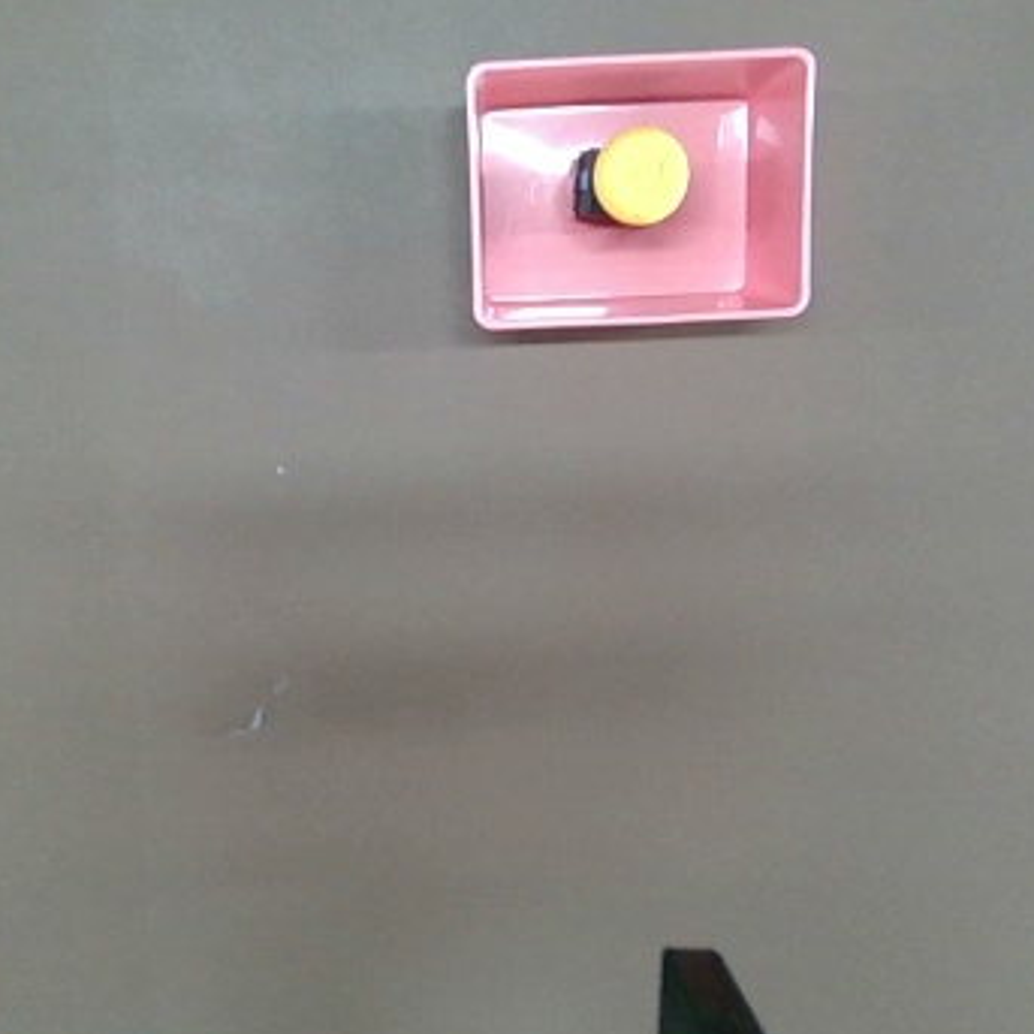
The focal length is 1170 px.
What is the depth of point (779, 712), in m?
0.615
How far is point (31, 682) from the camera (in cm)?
61.2
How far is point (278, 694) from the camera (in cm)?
61.3
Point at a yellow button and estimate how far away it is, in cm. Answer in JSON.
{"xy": [643, 173], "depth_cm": 48.2}
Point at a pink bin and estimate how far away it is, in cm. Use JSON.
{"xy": [731, 260], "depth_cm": 56.5}
